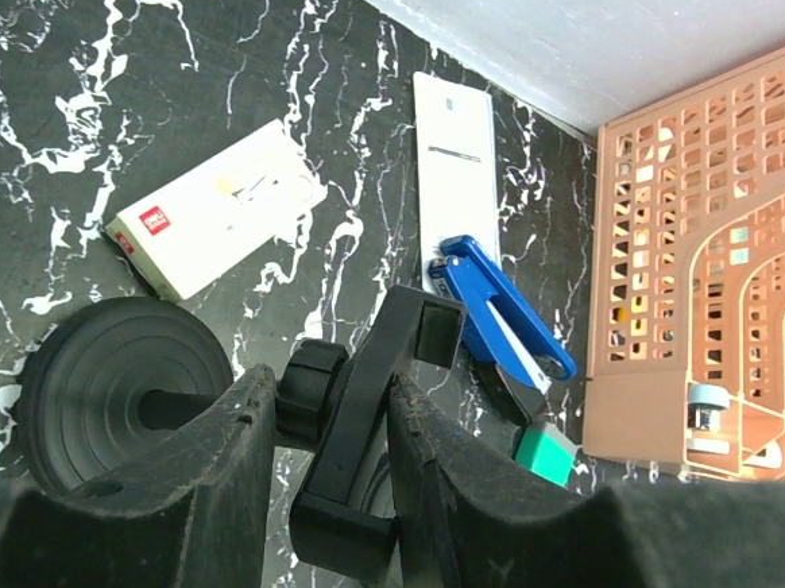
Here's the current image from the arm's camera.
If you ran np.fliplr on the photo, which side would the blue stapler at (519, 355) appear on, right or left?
left
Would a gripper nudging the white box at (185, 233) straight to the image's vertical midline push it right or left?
right
